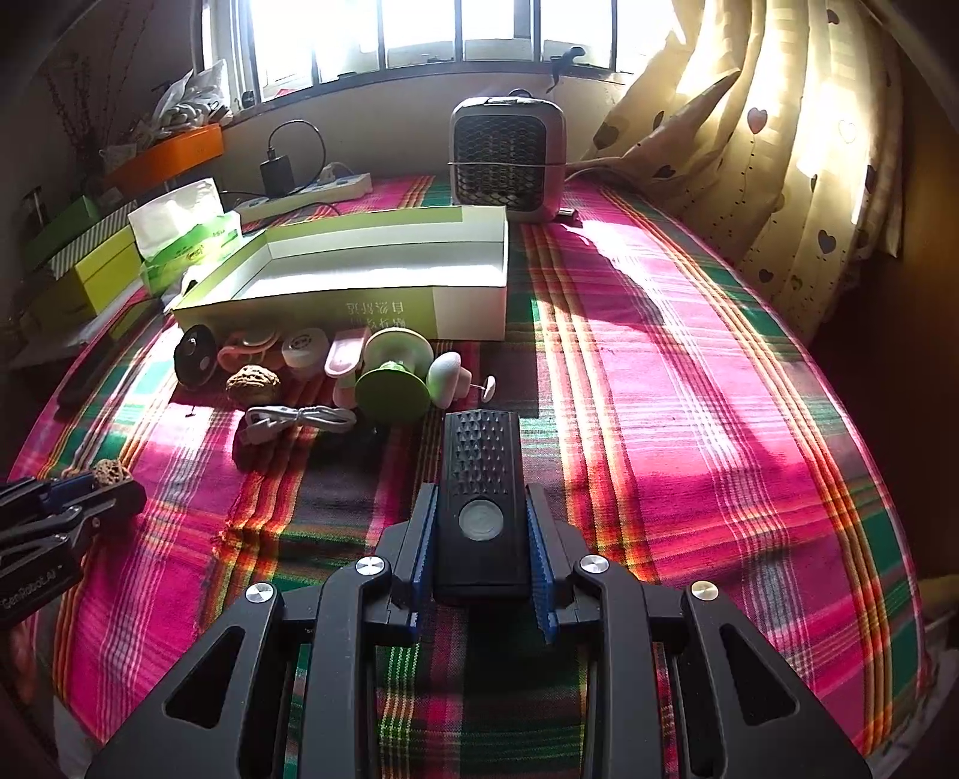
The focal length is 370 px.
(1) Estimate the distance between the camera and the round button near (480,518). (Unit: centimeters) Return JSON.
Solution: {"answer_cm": 10.4}
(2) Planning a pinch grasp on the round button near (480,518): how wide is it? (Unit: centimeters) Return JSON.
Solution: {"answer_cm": 1.3}
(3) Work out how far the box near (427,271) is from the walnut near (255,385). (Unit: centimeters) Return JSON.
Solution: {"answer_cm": 15.8}
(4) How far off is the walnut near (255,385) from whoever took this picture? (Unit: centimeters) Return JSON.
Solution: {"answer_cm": 15.8}
